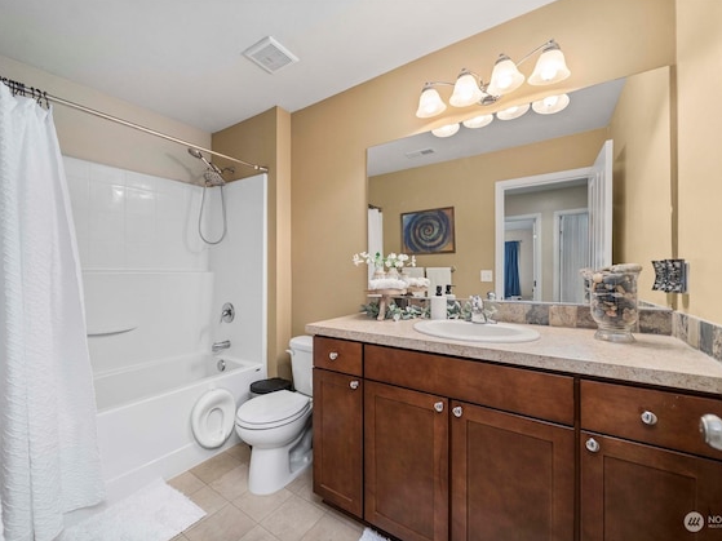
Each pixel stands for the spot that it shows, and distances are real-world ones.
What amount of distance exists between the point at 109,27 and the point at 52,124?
0.59m

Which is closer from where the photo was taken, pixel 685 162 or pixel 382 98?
pixel 685 162

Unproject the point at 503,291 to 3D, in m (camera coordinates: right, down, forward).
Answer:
(0.74, 0.11, 1.55)

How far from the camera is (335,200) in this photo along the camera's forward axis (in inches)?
84.4

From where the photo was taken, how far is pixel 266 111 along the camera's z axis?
93.6 inches

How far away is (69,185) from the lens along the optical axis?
80.7 inches

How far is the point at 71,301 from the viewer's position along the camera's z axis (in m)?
1.49

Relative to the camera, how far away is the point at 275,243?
233 centimetres

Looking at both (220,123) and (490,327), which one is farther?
(220,123)

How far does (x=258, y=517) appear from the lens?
4.95 ft

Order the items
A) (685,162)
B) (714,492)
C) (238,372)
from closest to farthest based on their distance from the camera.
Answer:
(714,492)
(685,162)
(238,372)

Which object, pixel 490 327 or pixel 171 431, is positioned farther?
pixel 171 431

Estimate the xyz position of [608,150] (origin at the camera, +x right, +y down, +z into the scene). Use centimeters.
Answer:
(109, -53, 130)

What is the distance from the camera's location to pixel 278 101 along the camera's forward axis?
2.24 metres

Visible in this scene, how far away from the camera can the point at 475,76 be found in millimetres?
1578

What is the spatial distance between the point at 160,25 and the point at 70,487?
230cm

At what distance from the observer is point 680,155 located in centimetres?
109

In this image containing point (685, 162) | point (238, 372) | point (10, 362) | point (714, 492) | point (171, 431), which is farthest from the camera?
point (238, 372)

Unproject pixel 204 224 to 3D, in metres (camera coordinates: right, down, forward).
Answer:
(-1.43, -0.43, 2.80)

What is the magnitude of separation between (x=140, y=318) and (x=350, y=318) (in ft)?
5.77

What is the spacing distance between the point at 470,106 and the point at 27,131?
216cm

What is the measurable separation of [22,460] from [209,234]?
191cm

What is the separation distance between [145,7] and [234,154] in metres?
1.21
